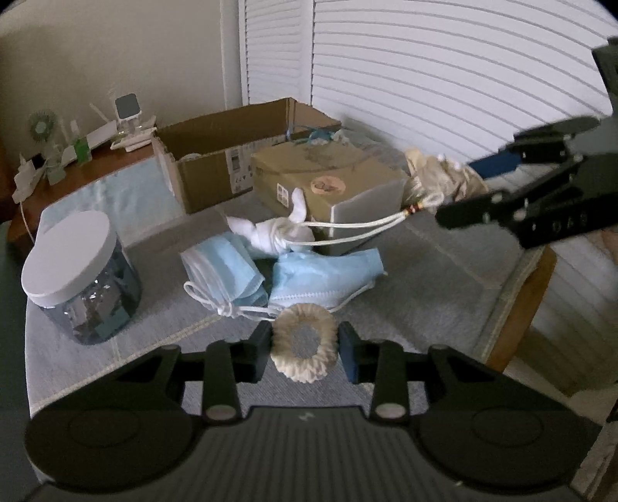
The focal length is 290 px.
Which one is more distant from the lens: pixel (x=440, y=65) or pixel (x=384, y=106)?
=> pixel (x=384, y=106)
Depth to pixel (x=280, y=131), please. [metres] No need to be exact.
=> 0.45
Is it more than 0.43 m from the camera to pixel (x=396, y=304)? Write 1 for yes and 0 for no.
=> 0
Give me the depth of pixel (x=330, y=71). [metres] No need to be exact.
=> 0.50
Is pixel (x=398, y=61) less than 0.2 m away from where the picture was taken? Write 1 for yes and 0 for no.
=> 0
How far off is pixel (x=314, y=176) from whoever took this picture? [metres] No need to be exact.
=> 0.25
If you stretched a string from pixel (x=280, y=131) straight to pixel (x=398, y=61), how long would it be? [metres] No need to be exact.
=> 0.23
